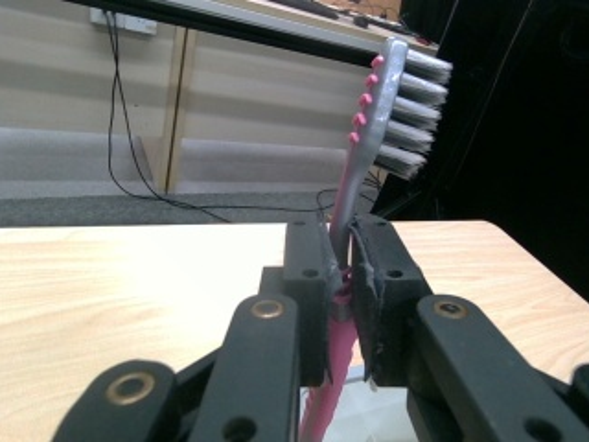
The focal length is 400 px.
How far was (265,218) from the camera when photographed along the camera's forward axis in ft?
5.39

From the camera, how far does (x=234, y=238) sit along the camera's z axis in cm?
41.3

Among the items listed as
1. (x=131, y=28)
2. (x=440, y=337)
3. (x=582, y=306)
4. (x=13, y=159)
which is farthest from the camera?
(x=13, y=159)

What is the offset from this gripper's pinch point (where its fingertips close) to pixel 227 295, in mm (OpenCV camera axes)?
(-69, 57, 236)

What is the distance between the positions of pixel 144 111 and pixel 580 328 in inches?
51.20

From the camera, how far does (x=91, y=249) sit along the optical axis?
348 mm

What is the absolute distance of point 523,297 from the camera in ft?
1.56

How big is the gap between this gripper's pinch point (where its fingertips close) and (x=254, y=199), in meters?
1.63

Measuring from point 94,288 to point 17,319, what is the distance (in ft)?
0.18

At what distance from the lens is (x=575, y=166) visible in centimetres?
116.7

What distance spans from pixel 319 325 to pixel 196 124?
1.45m

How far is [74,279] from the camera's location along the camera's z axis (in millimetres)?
318

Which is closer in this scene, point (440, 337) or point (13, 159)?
point (440, 337)

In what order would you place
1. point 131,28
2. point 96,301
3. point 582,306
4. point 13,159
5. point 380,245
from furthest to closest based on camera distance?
point 13,159 → point 131,28 → point 582,306 → point 96,301 → point 380,245

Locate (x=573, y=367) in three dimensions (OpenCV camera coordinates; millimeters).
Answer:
(282, 148, 397)

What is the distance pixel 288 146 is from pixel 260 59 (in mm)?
513

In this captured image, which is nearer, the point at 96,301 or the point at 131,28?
the point at 96,301

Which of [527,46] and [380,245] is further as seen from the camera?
[527,46]

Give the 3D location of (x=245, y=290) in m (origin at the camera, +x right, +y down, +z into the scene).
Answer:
(-0.044, 0.062, 0.360)

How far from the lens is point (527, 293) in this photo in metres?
0.49

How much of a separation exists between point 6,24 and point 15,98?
7.91 inches

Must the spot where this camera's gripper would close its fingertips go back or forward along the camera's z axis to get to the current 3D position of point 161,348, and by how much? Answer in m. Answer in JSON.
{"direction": "forward", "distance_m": 0.176}

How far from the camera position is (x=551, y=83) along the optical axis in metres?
1.23

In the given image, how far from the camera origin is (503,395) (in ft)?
0.17

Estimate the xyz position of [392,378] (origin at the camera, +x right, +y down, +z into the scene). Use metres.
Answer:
(0.020, 0.032, 0.082)

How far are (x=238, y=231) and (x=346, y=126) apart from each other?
140.2 cm

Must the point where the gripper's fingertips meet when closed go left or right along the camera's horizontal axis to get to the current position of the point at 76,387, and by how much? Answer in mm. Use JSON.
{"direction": "left", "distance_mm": 148}
